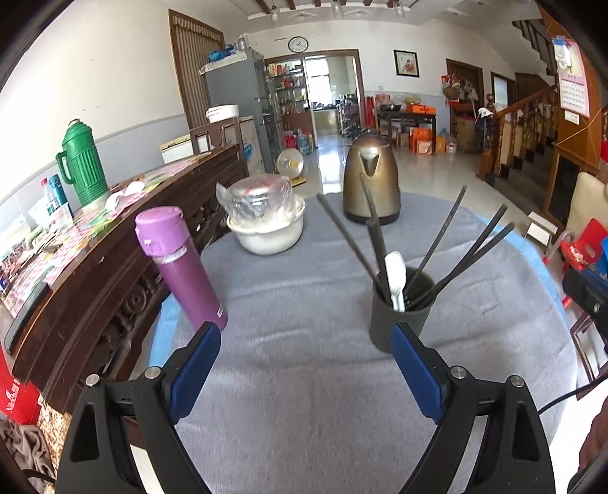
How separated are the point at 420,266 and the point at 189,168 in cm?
60.7

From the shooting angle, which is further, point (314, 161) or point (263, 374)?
point (314, 161)

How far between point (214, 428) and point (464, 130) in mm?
5148

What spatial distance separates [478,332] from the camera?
277 millimetres

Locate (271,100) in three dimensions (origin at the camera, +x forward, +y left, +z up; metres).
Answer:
(2.809, 0.468, 2.349)

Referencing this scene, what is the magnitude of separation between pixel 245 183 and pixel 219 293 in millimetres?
237

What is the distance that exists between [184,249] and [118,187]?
84.3 cm

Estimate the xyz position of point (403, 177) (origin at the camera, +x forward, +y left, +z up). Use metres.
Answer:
(2.460, -1.186, 0.982)

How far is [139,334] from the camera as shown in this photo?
0.357 m

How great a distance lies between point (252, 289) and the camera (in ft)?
1.433

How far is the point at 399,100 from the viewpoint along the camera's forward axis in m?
3.335

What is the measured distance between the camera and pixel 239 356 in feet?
1.054

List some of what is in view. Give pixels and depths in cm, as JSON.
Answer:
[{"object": "cup", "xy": [401, 315], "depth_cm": 23.3}]

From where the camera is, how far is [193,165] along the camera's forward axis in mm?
595

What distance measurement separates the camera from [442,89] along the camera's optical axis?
118.25 inches

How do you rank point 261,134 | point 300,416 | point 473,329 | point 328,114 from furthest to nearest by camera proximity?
point 328,114, point 261,134, point 473,329, point 300,416

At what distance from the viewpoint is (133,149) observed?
1.236 meters

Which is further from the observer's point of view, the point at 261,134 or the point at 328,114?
the point at 328,114
